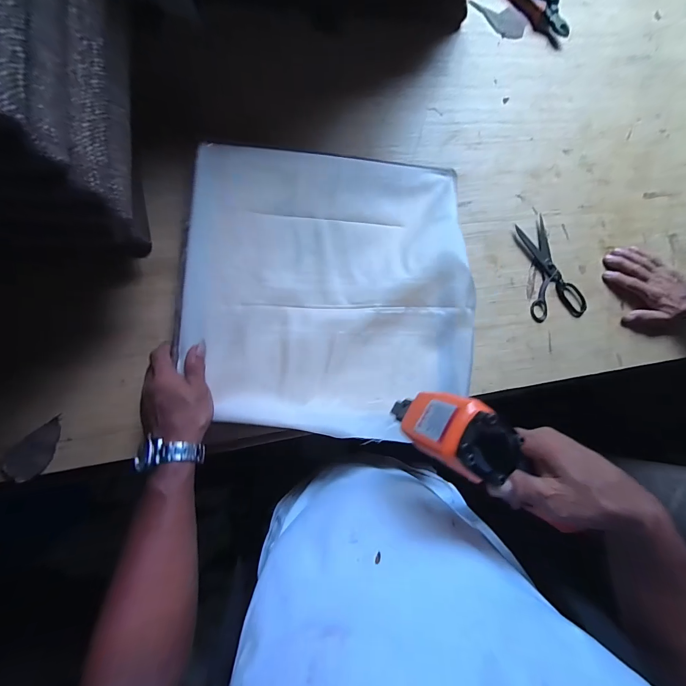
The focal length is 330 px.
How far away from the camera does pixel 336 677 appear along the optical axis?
0.653ft

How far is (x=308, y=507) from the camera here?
18.38 inches

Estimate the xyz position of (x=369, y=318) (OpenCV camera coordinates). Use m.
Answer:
(0.038, -0.035, 0.473)

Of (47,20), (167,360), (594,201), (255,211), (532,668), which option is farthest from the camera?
(594,201)

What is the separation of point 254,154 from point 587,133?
60.9 cm

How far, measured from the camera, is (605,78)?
61.9 centimetres

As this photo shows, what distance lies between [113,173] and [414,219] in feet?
1.23

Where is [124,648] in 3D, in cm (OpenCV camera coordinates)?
(-19.6, 27.5, 29.8)

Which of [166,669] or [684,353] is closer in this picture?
[166,669]

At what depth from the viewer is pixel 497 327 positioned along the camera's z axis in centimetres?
56.1

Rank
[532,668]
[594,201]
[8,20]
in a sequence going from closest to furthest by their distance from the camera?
[532,668]
[8,20]
[594,201]

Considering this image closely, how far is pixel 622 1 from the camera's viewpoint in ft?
2.17

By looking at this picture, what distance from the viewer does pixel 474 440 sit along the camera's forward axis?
0.859ft

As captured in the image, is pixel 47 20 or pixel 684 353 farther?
pixel 684 353

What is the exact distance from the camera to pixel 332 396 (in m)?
0.47

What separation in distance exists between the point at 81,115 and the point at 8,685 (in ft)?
6.03

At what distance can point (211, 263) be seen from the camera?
45.2cm

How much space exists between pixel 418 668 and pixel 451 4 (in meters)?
0.85

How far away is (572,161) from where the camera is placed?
61.2cm

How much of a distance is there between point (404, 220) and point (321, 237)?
0.13 m

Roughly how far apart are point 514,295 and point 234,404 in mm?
488

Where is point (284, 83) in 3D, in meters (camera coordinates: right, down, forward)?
(-0.096, -0.427, 0.544)

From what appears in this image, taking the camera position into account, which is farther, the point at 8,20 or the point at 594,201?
the point at 594,201
